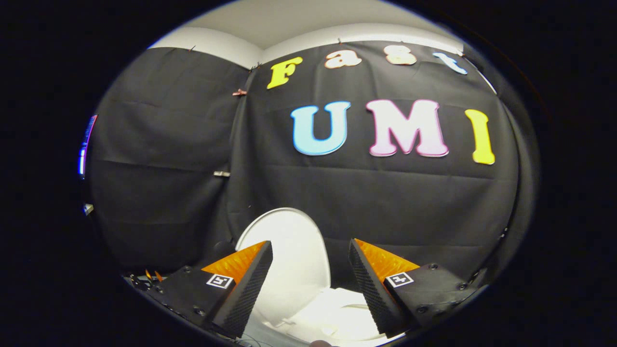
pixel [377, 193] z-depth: 657 mm
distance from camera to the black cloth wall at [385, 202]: 634 mm
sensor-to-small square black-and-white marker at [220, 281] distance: 61 mm
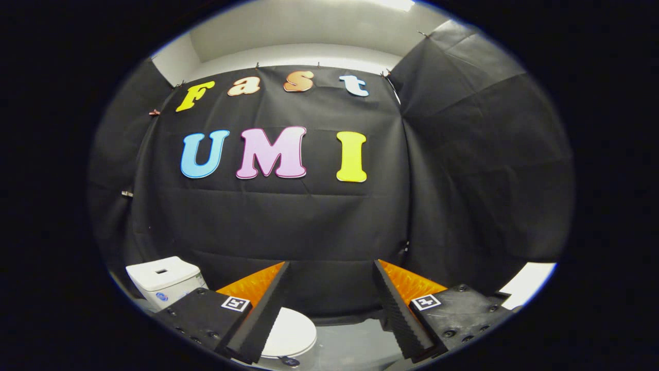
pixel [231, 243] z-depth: 692 mm
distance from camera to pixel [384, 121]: 951 mm
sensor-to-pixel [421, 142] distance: 853 mm
